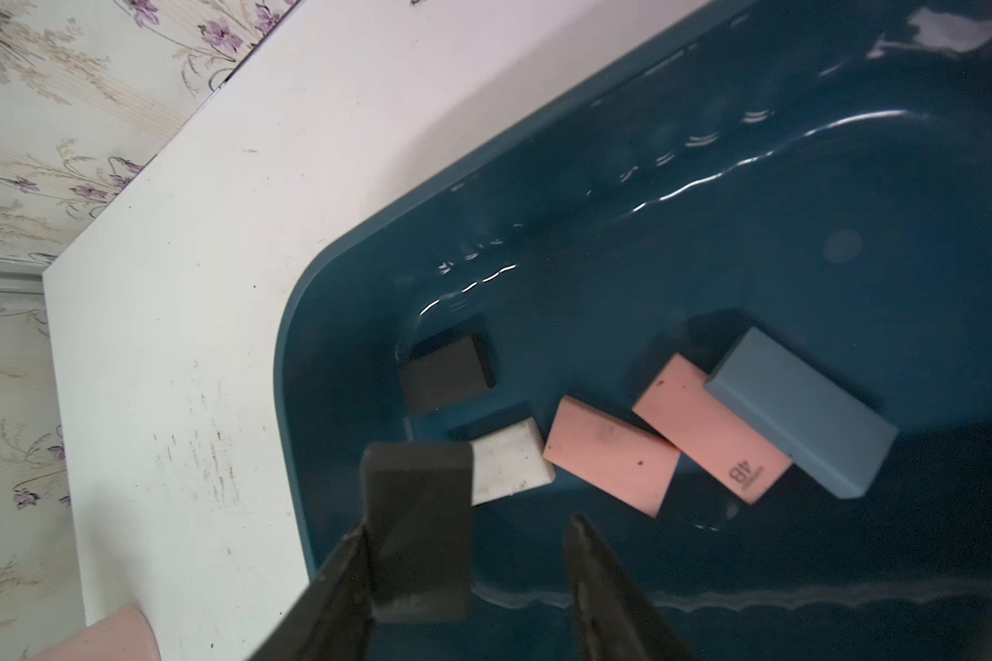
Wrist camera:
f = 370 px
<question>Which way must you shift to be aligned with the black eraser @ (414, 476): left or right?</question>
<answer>Relative to my fingers, the black eraser @ (414, 476) is on my left.</answer>
